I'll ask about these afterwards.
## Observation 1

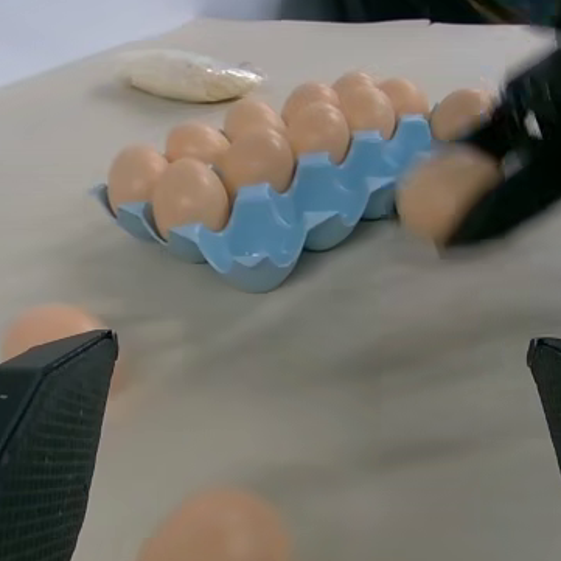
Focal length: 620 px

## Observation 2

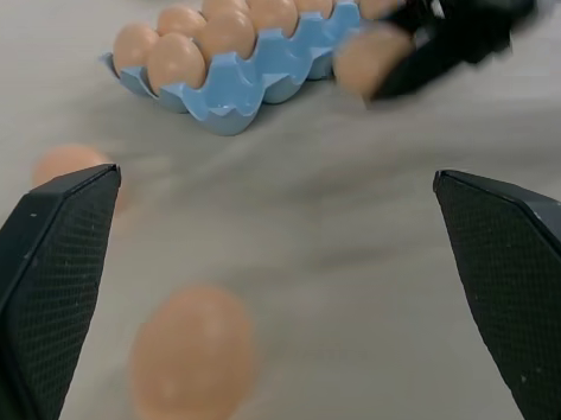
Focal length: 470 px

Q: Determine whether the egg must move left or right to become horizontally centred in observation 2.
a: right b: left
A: a
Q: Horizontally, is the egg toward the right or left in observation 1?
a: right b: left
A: b
